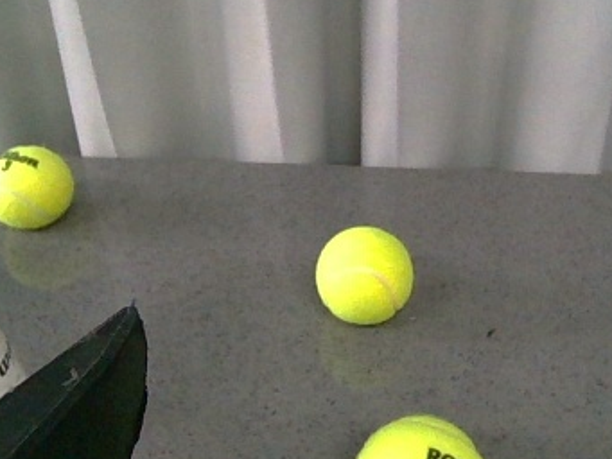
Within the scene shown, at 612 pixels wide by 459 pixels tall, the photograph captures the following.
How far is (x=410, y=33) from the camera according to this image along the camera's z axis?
0.613 m

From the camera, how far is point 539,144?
0.681 m

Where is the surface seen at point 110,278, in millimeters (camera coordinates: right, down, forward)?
(-150, 37, 575)

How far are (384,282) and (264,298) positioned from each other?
0.106 metres

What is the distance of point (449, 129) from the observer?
69.3cm

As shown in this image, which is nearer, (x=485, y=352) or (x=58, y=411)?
(x=58, y=411)

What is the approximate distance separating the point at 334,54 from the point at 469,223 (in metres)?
0.206

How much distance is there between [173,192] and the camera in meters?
0.680

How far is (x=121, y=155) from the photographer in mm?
730

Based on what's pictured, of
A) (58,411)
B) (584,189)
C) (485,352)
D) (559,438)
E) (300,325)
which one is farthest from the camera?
(584,189)

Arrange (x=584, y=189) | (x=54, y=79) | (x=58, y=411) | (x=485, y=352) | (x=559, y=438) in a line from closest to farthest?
(x=58, y=411), (x=559, y=438), (x=485, y=352), (x=584, y=189), (x=54, y=79)

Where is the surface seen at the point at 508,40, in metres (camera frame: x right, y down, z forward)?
(0.189, -0.177, 0.641)

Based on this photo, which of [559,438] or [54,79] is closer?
[559,438]

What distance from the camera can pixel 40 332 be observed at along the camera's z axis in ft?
1.723

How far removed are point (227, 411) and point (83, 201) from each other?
301 mm

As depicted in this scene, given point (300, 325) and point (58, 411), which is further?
point (300, 325)

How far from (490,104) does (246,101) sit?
0.238 metres

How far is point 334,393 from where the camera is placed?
0.461m

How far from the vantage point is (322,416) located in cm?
44.7

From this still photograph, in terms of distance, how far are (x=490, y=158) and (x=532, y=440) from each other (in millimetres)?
366

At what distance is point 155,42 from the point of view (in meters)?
0.677

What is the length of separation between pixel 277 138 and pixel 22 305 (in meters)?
0.270

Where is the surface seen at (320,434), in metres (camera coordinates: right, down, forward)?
(0.009, 0.121, 0.435)
